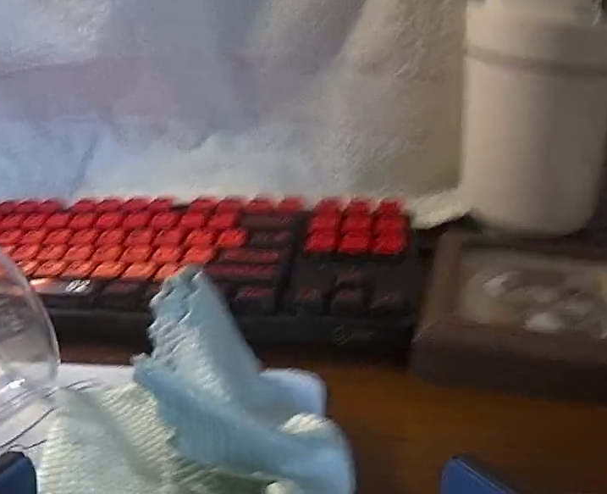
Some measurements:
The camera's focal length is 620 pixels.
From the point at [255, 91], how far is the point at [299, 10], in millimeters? 64 mm
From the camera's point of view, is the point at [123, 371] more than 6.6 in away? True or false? true
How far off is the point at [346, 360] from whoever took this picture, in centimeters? 29.2 cm
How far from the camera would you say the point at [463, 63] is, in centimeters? 37.6 cm
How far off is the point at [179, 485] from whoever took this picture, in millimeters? 192 mm
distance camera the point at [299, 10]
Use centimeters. 38.2 cm
